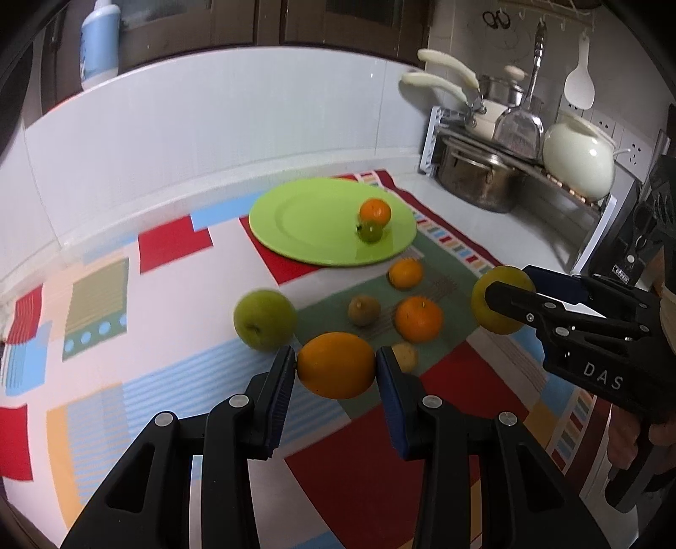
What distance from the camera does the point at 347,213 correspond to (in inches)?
14.09

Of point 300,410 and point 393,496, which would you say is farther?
point 300,410

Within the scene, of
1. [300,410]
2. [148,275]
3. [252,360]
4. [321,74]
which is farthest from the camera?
[321,74]

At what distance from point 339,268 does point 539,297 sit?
0.672ft

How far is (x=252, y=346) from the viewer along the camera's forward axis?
187 millimetres

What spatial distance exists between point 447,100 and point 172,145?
0.570 metres

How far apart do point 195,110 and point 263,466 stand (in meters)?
0.397

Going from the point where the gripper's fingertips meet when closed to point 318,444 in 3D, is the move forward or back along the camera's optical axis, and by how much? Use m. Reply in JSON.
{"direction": "forward", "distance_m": 0.024}

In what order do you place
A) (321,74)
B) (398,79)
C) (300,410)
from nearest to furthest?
1. (300,410)
2. (321,74)
3. (398,79)

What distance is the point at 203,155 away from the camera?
0.301 metres

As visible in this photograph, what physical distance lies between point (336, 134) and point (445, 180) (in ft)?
0.796

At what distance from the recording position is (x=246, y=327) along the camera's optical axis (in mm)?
180

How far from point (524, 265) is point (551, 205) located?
0.306m

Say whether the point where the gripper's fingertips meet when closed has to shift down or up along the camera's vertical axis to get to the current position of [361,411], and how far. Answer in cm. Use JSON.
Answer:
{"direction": "down", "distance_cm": 5.6}

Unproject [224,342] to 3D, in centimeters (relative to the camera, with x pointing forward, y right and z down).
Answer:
(20.5, -9.5, 4.8)

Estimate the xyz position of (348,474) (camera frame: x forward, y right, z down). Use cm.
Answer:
(13.9, 0.9, 12.5)

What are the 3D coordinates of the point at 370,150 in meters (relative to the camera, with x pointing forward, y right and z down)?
(0.456, 0.069, -0.265)

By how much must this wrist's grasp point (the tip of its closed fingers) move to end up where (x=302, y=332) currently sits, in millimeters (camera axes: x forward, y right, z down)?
(90, -28, 5)

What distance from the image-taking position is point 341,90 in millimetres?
338

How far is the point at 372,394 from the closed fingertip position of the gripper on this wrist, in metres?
0.077

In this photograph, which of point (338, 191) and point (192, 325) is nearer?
point (192, 325)

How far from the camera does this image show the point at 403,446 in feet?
0.205

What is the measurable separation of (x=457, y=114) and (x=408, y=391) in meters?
0.615

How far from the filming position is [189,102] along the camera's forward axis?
0.236 meters

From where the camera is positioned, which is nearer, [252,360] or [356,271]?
[252,360]

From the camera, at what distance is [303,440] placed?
155 millimetres

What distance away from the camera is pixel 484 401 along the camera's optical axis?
0.178m
